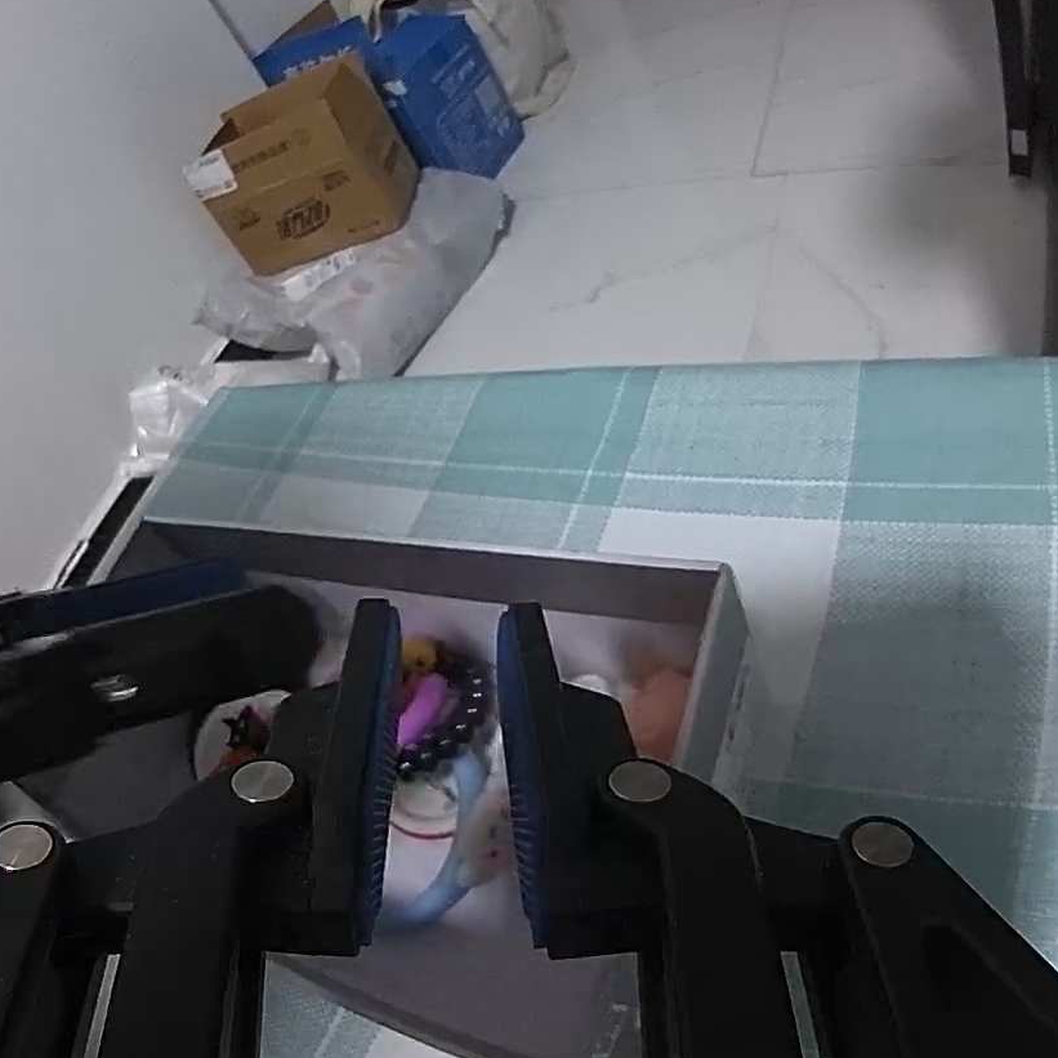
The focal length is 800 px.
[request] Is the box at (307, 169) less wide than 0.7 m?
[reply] Yes.
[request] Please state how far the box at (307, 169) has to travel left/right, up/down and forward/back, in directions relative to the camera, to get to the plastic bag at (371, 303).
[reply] Right by 0.093 m / down by 0.191 m / back by 0.005 m.
